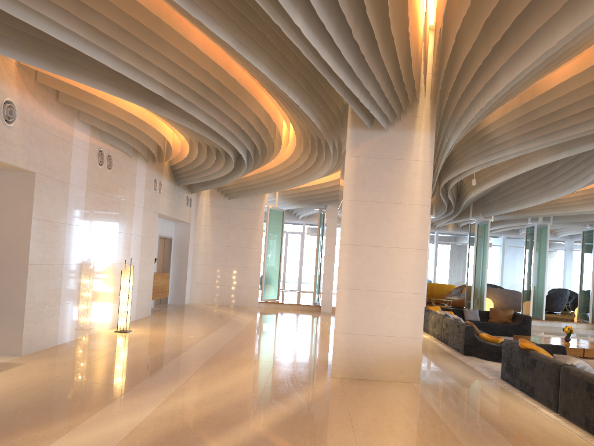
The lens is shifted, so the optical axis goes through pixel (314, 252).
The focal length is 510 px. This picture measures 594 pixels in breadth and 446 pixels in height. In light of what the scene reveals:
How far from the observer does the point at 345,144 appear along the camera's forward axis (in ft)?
24.6

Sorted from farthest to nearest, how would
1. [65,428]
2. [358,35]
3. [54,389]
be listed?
1. [54,389]
2. [358,35]
3. [65,428]

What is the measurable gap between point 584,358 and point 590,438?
597 cm

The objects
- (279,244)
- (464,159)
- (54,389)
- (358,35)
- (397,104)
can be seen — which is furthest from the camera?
(279,244)

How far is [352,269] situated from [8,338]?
4935 mm

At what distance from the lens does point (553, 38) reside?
14.0 ft

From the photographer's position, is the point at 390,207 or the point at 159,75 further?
the point at 390,207

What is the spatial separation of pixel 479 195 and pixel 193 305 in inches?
367

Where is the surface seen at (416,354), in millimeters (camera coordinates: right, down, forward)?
(1432, 1428, 7226)

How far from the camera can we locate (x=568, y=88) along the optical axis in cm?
619

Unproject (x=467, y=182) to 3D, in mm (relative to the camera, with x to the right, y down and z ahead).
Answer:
(3786, -1732, 12727)

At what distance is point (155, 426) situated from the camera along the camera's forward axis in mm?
4692

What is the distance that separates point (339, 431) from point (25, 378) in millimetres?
3837

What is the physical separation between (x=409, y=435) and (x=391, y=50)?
4153mm

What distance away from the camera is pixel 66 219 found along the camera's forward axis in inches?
326

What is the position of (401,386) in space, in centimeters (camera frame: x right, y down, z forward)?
(117, 180, 695)

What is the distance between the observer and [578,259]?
23746mm

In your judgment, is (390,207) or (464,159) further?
(464,159)

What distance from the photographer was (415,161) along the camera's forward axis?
728cm

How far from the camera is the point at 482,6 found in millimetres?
4544

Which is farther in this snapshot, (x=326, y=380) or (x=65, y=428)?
(x=326, y=380)

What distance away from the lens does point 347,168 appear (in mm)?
7277

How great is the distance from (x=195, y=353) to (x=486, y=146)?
5.88 m
